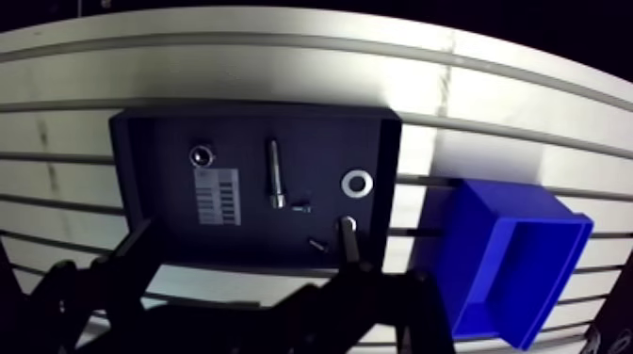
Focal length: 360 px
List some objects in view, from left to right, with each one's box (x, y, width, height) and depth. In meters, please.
black tray: [110, 102, 291, 166]; 0.274 m
silver metal bolt: [268, 139, 17, 70]; 0.268 m
silver metal washer: [341, 169, 32, 30]; 0.274 m
blue plastic bin: [433, 180, 159, 169]; 0.316 m

